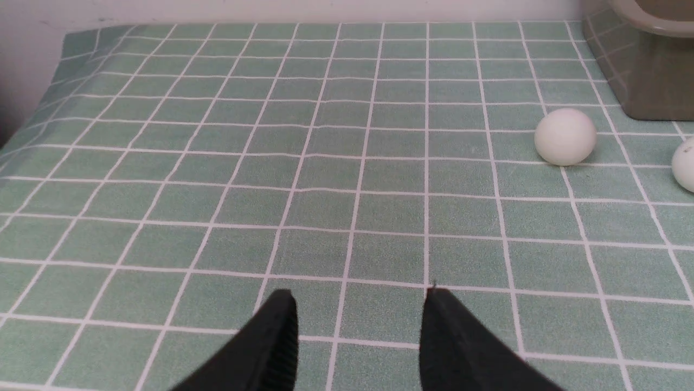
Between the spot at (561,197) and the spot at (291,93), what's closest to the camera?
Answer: spot at (561,197)
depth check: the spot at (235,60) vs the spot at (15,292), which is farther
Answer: spot at (235,60)
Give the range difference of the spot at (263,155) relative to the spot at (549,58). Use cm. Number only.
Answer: -8.7
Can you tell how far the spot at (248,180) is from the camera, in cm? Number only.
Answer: 36.6
